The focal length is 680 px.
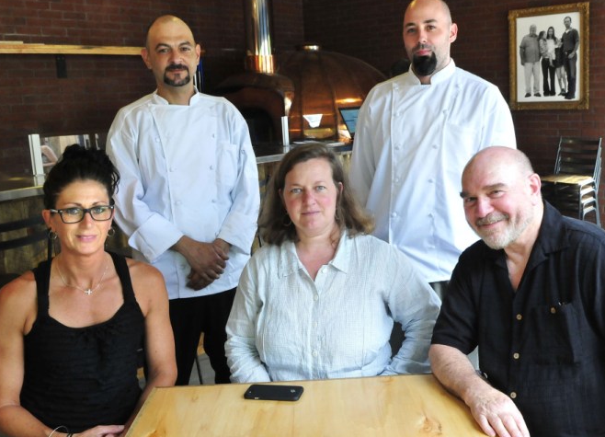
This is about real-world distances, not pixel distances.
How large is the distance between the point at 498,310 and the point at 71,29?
535cm

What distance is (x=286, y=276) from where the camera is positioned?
74.1 inches

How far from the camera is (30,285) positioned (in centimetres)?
179

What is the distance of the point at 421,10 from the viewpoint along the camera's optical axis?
95.1 inches

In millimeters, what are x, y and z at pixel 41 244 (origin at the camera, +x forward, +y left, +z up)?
(3432, 1321, -131)

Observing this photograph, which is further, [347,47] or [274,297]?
[347,47]

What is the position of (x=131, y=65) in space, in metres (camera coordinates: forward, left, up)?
(6.40, 1.61, 1.44)

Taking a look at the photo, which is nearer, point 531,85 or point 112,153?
point 112,153

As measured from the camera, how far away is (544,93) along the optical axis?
651 cm

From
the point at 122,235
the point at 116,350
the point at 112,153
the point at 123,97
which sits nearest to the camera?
the point at 116,350

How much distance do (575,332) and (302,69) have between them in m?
5.79

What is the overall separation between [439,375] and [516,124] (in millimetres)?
5697

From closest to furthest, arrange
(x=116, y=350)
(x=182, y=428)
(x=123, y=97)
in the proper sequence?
(x=182, y=428) → (x=116, y=350) → (x=123, y=97)

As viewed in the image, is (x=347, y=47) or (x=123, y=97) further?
(x=347, y=47)

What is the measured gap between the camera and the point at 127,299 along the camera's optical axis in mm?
1841

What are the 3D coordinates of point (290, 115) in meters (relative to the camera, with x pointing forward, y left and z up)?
(6.78, 0.12, 1.03)

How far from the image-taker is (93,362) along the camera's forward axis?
1.77m

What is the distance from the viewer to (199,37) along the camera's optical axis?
6920 mm

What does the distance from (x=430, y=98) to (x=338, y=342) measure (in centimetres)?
107

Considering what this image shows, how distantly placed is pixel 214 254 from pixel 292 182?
689 millimetres

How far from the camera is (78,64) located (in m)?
6.00

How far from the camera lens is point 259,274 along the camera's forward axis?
6.25 feet

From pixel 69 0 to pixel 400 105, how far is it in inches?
176
